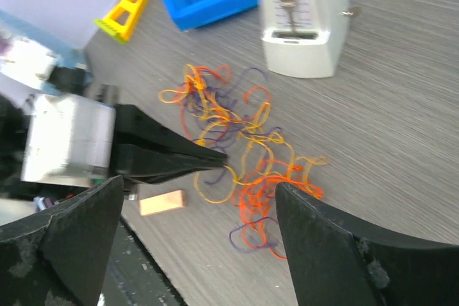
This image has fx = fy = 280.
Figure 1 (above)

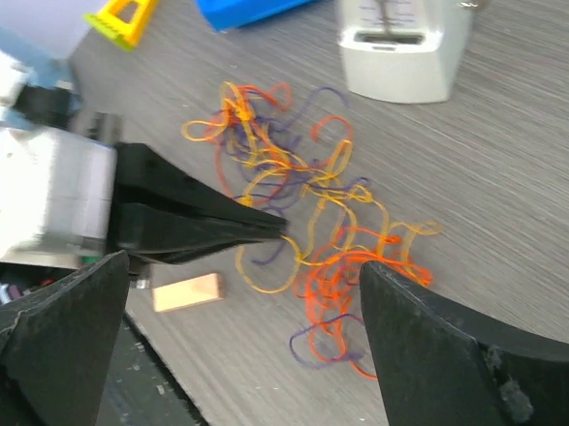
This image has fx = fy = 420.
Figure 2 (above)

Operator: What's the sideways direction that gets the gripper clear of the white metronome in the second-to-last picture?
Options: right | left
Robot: left
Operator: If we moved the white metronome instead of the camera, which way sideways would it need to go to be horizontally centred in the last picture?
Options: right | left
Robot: left
